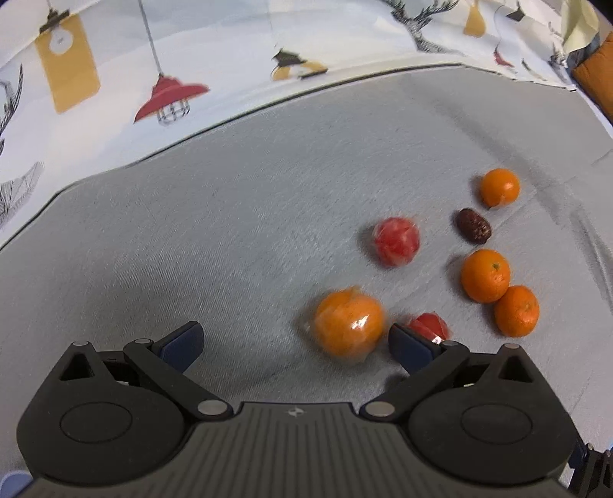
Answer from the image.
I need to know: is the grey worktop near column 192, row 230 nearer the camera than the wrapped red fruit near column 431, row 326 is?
No
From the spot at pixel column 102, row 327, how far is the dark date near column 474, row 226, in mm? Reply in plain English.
In the real scene, the spot at pixel column 102, row 327 and the dark date near column 474, row 226 are separated by 276 millimetres, point to point.
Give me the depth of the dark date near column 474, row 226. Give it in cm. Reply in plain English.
In camera coordinates, the dark date near column 474, row 226 has a depth of 18.9 centimetres.
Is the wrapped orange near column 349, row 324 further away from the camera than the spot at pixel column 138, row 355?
Yes
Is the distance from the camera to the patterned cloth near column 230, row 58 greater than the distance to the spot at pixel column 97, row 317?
Yes
